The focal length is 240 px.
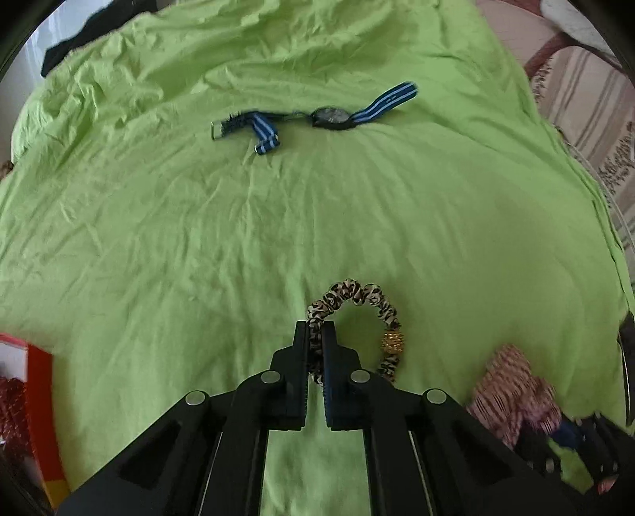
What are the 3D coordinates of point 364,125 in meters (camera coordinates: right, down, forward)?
(0.053, -0.150, 0.229)

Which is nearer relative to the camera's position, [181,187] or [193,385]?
[193,385]

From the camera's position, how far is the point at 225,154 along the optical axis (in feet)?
0.61

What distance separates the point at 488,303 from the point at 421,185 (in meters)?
0.11

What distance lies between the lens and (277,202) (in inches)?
6.50

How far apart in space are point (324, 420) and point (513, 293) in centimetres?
15.8

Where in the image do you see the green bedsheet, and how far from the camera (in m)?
[198,238], 0.148 m

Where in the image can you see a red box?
(39, 397)

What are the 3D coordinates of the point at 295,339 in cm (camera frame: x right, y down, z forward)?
(-0.9, 3.2, 10.2)

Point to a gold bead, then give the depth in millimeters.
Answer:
[394,343], 121 millimeters

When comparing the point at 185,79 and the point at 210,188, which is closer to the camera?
the point at 210,188

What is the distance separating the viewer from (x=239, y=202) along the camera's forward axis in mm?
162

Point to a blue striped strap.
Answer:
[329,117]

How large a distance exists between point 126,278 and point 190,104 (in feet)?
0.72

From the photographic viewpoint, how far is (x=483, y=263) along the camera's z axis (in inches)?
5.89

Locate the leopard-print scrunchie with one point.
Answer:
(357, 296)

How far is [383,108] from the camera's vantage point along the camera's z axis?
0.21 metres

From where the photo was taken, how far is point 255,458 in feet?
0.14

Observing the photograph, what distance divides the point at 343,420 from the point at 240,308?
8.6 centimetres

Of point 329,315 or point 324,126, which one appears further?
point 324,126

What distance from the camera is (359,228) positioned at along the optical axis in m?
0.16

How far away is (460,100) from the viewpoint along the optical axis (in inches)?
8.28
